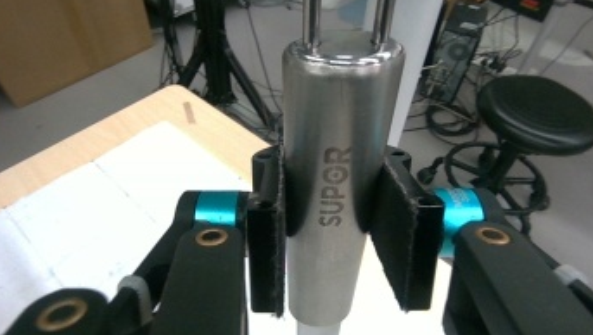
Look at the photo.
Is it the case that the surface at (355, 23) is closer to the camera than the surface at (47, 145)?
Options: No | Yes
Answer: No
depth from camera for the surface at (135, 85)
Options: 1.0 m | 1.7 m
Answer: 1.7 m
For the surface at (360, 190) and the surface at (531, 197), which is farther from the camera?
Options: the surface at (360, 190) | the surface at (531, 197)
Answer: the surface at (531, 197)
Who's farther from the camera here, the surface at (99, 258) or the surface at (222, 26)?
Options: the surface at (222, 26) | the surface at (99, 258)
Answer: the surface at (222, 26)
